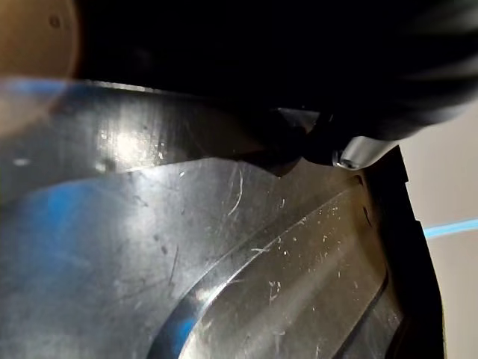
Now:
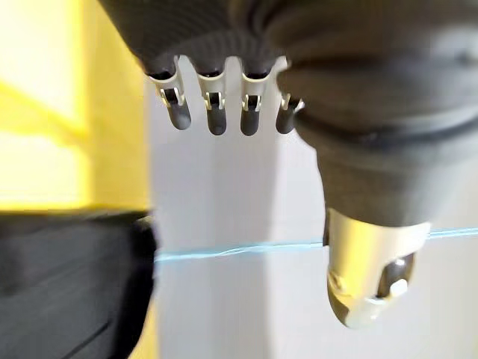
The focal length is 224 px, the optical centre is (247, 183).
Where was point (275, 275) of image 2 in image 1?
hidden
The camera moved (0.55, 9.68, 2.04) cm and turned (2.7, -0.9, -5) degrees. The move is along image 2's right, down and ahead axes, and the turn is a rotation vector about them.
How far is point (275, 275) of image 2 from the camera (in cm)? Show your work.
Match in image 1: hidden, so can't triangulate
Depth: about 65.1 cm
